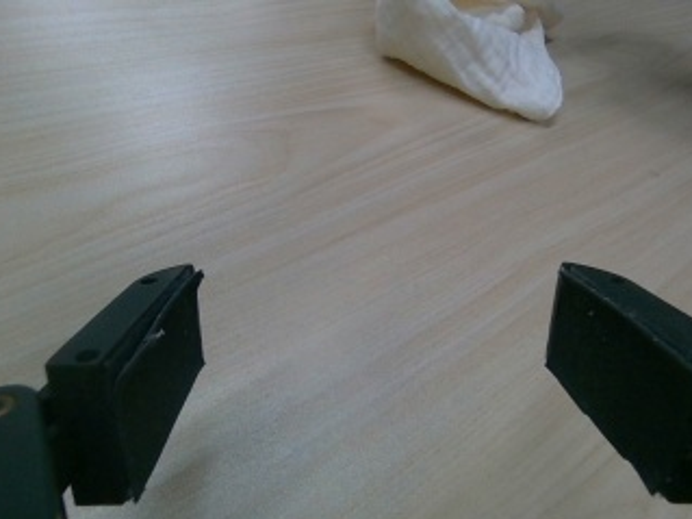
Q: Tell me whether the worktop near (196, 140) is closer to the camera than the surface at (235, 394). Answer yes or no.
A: no
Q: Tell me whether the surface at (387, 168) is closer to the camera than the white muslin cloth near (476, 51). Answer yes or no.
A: yes
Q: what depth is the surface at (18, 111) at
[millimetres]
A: 180
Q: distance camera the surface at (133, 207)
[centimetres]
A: 16
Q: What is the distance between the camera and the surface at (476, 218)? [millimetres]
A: 203
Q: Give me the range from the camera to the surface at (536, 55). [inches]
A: 11
